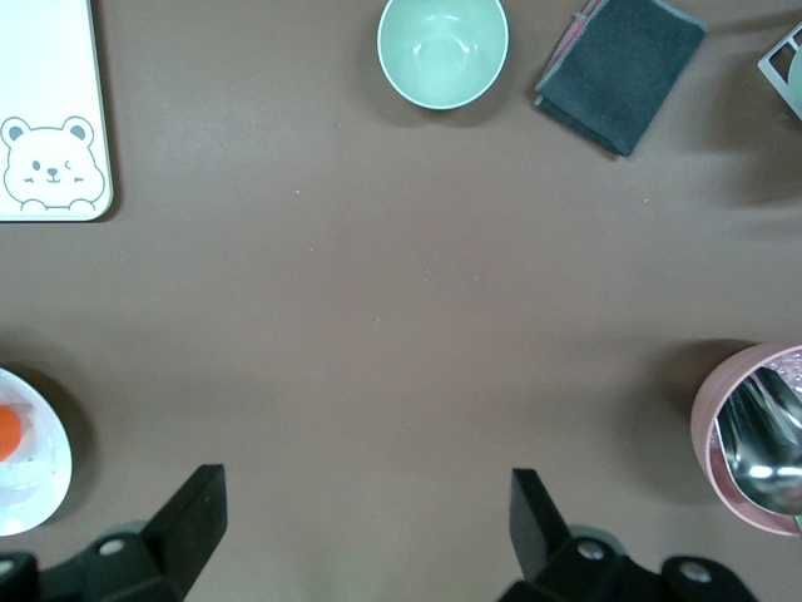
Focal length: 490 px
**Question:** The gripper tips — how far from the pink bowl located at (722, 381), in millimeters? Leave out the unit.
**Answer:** 444

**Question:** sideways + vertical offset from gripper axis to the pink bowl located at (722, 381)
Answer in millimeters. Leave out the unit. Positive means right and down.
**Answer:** [325, 53]

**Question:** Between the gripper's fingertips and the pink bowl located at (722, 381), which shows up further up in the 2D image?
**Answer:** the pink bowl located at (722, 381)

